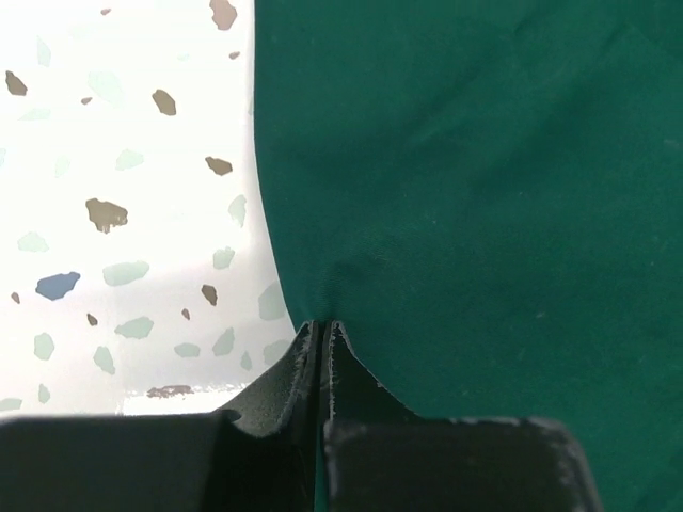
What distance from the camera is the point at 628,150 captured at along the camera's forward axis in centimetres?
20.1

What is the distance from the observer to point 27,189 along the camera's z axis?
18.7 cm

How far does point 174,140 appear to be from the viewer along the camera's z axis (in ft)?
0.629

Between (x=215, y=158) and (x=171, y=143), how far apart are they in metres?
0.021

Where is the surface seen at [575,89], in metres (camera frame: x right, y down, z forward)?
(0.110, -0.083, 0.199)

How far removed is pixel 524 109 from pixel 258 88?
126 mm

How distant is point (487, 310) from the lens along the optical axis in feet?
0.640

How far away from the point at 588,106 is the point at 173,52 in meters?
0.200

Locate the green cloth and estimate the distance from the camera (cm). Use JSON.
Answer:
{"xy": [470, 192], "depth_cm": 19.5}

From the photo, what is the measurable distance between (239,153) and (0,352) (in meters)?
0.140

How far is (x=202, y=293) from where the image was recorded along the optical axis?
0.632ft

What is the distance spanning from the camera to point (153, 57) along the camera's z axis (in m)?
0.191

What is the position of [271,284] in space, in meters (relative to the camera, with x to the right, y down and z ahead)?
(-0.036, 0.012, 0.195)

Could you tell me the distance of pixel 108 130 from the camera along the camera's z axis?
0.189 m

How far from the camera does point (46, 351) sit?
0.187 m
